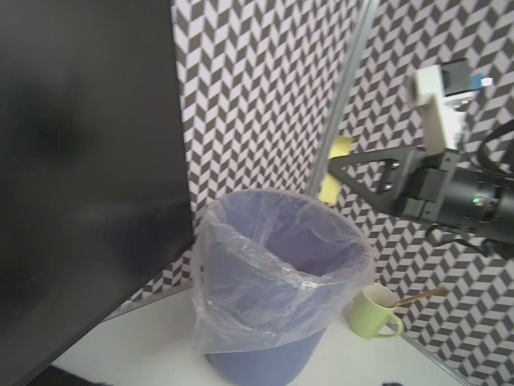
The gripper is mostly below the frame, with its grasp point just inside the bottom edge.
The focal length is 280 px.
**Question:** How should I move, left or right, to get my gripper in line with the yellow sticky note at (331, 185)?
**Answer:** Right.

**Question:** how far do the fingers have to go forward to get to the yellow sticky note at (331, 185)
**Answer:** 10.0in.

